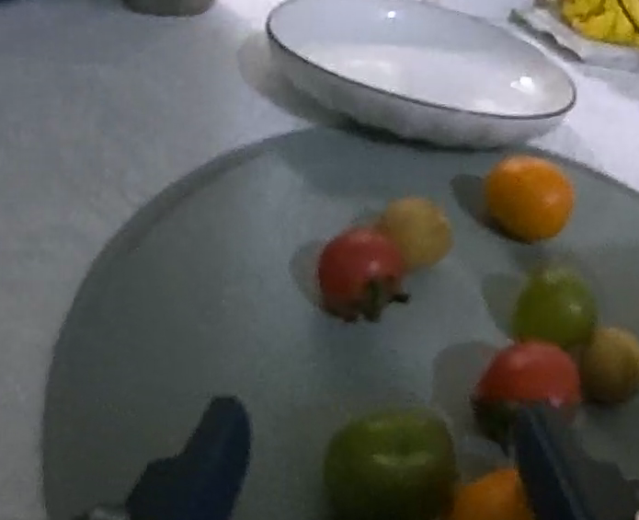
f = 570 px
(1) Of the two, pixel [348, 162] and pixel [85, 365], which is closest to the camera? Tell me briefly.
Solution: Looks like pixel [85, 365].
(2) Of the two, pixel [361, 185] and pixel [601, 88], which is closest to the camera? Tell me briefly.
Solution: Looks like pixel [361, 185].
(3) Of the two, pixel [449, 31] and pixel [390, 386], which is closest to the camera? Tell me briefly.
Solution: Looks like pixel [390, 386].
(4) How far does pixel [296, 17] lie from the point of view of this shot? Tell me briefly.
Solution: Depth: 317 millimeters.
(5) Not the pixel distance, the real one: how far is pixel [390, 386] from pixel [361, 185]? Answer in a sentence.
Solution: They're about 100 millimeters apart.
